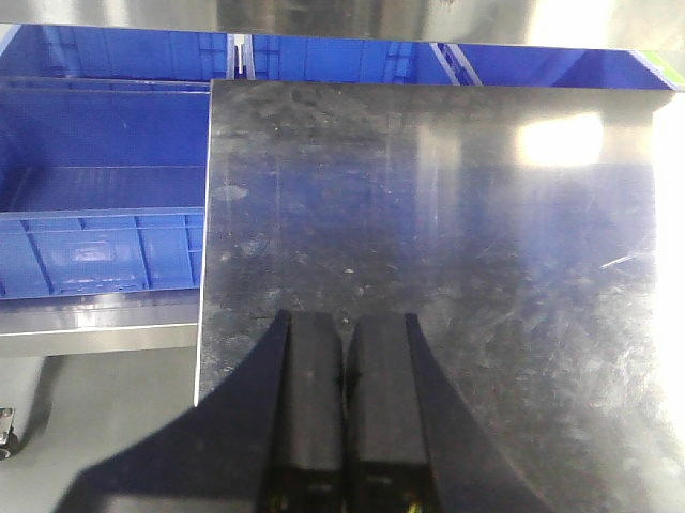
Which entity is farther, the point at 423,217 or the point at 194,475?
the point at 423,217

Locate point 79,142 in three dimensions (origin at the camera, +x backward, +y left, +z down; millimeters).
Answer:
(-1017, 477, -175)

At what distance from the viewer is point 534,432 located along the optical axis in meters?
0.27

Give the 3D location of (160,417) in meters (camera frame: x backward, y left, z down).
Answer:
(-1.093, 0.347, 0.380)

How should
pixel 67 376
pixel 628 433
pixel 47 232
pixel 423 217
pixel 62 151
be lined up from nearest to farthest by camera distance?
pixel 628 433, pixel 423 217, pixel 47 232, pixel 62 151, pixel 67 376

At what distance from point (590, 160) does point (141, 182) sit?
808 millimetres

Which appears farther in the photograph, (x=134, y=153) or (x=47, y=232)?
(x=134, y=153)

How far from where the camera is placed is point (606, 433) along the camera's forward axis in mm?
276

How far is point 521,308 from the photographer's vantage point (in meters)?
0.33

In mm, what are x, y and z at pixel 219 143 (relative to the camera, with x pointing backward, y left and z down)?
(-430, 88, -74)

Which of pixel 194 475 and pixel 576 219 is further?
pixel 576 219

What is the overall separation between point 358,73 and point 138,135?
448 mm

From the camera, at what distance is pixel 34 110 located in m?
0.97

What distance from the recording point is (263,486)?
6.5cm

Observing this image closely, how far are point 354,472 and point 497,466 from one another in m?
0.02

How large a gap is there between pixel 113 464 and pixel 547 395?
274mm

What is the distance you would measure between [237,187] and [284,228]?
0.06 metres

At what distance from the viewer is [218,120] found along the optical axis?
1.493ft

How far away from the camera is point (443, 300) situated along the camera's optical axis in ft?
1.08

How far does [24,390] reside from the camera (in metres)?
1.10

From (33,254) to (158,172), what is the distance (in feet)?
1.22

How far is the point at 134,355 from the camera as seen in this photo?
3.861ft

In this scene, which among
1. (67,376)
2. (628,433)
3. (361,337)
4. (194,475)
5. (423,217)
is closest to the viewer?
(194,475)
